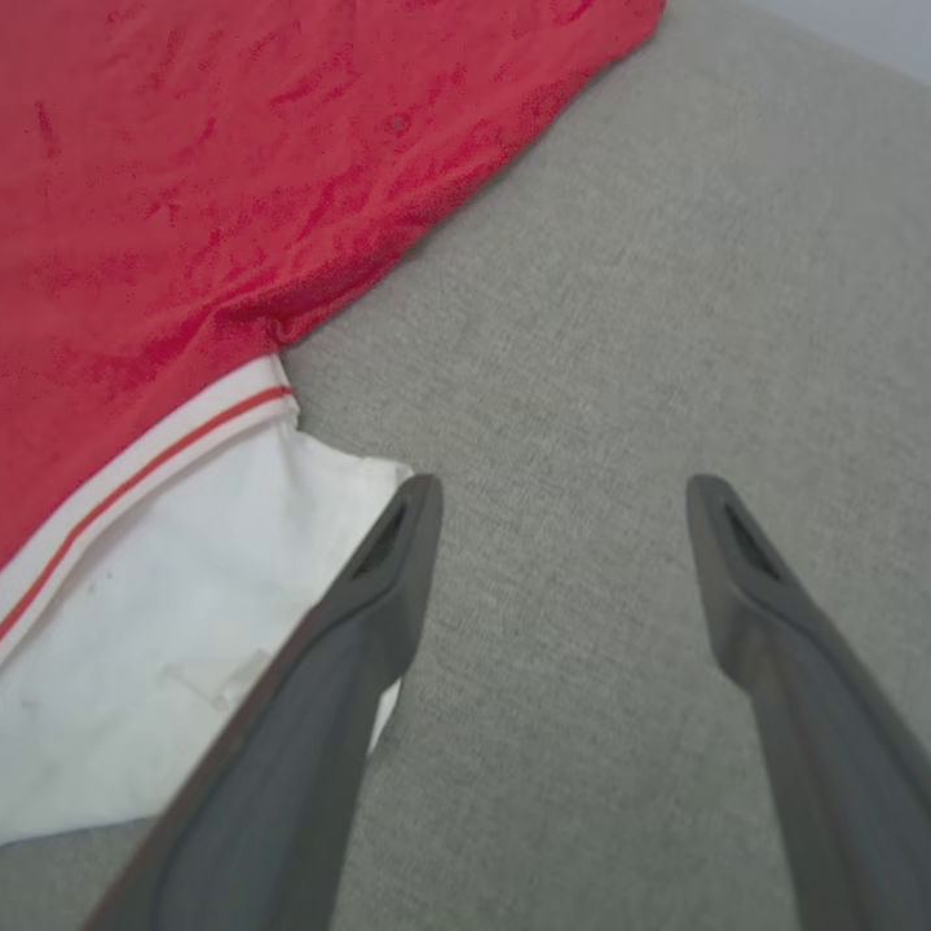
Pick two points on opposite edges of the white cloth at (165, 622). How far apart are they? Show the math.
True size ≈ 12.5 cm
Edges: (2, 843), (305, 435)
Size in the image = sqrt((305 - 2)^2 + (843 - 435)^2) = 508 px
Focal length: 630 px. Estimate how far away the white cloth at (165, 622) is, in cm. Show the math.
Depth = focal length * true size / size in the image = 630 * 12.5 / 508 = 15.5 cm
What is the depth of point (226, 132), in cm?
22.6
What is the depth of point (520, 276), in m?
0.220
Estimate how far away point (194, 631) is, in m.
0.163
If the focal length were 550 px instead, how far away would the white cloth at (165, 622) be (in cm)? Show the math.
Depth = focal length * true size / size in the image = 550 * 12.5 / 508 = 13.5 cm
